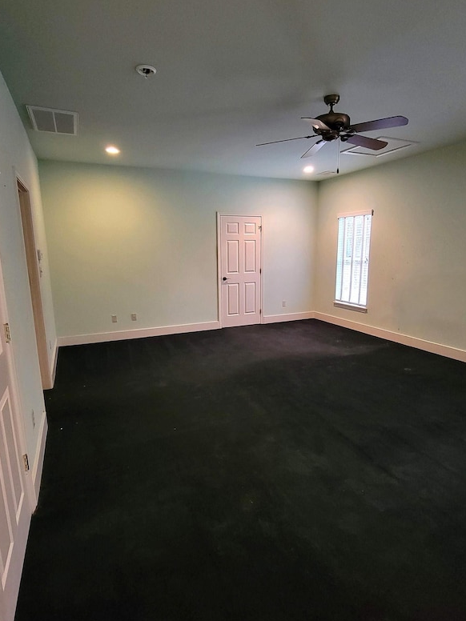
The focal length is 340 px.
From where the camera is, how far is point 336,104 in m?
3.06

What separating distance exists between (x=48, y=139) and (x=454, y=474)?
504 cm

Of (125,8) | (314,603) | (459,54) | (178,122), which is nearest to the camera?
(314,603)

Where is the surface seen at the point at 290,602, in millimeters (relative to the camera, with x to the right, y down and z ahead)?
(249, 1268, 1453)

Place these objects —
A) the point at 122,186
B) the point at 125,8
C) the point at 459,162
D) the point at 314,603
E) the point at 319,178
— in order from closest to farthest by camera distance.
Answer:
the point at 314,603 → the point at 125,8 → the point at 459,162 → the point at 122,186 → the point at 319,178

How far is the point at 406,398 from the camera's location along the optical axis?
3.42m

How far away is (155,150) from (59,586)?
175 inches

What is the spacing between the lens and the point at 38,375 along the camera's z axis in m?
2.86

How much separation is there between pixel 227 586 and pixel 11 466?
46.0 inches

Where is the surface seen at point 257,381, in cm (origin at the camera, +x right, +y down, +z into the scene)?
(28, 82, 390)

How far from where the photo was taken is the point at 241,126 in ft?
11.7

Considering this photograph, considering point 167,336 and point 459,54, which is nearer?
point 459,54

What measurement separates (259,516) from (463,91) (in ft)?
11.9

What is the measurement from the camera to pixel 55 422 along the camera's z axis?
120 inches

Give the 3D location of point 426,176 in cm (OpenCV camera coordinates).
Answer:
(272, -188, 472)

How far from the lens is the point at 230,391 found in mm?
3624

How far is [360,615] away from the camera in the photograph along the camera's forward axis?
1.40 meters

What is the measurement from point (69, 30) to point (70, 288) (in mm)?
3827

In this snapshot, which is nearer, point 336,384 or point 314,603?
point 314,603

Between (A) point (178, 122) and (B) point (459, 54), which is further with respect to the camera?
(A) point (178, 122)

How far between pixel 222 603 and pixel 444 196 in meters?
5.05

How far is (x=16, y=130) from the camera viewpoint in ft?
9.64

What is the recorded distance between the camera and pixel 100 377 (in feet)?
13.4
